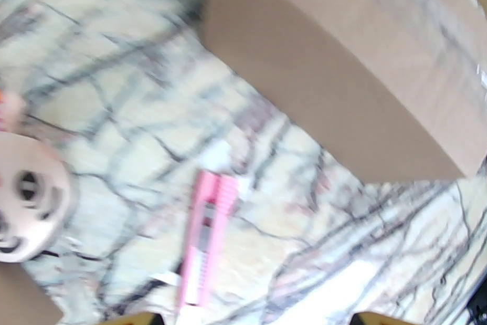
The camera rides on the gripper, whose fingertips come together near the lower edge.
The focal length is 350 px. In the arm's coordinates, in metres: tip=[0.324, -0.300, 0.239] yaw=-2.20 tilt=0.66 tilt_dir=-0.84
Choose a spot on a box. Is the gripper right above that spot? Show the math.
Box: at (345, 23)
Spot straight below the gripper: (200, 249)
Error right in the picture ≈ 0.074 m
Error up in the picture ≈ 0.139 m
Picture right, in the arm's axes = (cos(yaw), sin(yaw)) = (cos(-2.20), sin(-2.20)) = (-0.589, -0.808)
Picture up, in the arm's axes = (-sin(yaw), cos(yaw)) = (0.808, -0.589)
Move = error right · picture right + error up · picture up = 0.074 · (-0.589, -0.808) + 0.139 · (0.808, -0.589) = (0.069, -0.142) m
Target = tip + move = (0.324, -0.300) + (0.069, -0.142) = (0.393, -0.442) m
Distance to move = √(0.069² + (-0.142)²) = 0.158 m
Lined up (within 0.02 m)? 0.158 ≥ 0.02, so no
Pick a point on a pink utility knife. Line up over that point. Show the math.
Pink utility knife: at (217, 191)
Spot straight below the gripper: (200, 249)
Error right in the picture ≈ 0.017 m
Error up in the picture ≈ 0.053 m
Picture right, in the arm's axes = (cos(yaw), sin(yaw)) = (cos(-2.20), sin(-2.20)) = (-0.589, -0.808)
Picture up, in the arm's axes = (-sin(yaw), cos(yaw)) = (0.808, -0.589)
Move = error right · picture right + error up · picture up = 0.017 · (-0.589, -0.808) + 0.053 · (0.808, -0.589) = (0.033, -0.045) m
Target = tip + move = (0.324, -0.300) + (0.033, -0.045) = (0.357, -0.345) m
Distance to move = √(0.033² + (-0.045)²) = 0.056 m
Lined up to begin with (within 0.02 m)? 0.056 ≥ 0.02, so no
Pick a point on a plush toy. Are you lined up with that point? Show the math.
Plush toy: at (12, 182)
Spot straight below the gripper: (200, 249)
Error right in the picture ≈ -0.146 m
Error up in the picture ≈ 0.047 m
Picture right, in the arm's axes = (cos(yaw), sin(yaw)) = (cos(-2.20), sin(-2.20)) = (-0.589, -0.808)
Picture up, in the arm's axes = (-sin(yaw), cos(yaw)) = (0.808, -0.589)
Move = error right · picture right + error up · picture up = -0.146 · (-0.589, -0.808) + 0.047 · (0.808, -0.589) = (0.124, 0.090) m
Target = tip + move = (0.324, -0.300) + (0.124, 0.090) = (0.448, -0.210) m
Distance to move = √(0.124² + 0.090²) = 0.153 m
Lined up (within 0.02 m)? 0.153 ≥ 0.02, so no
